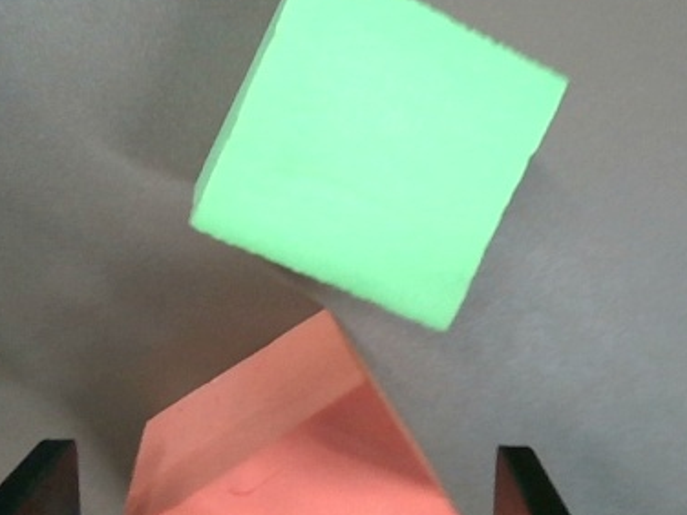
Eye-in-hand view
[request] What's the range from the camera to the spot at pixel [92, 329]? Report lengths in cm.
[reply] 19.9 centimetres
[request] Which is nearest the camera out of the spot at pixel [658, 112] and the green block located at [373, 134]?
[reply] the green block located at [373, 134]
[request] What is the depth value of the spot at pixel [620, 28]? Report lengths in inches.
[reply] 8.3 inches
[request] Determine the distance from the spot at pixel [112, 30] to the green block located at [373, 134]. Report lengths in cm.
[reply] 8.8 centimetres
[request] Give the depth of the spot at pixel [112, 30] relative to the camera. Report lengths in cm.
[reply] 18.5 centimetres
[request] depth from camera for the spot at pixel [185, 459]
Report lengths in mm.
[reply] 169 millimetres
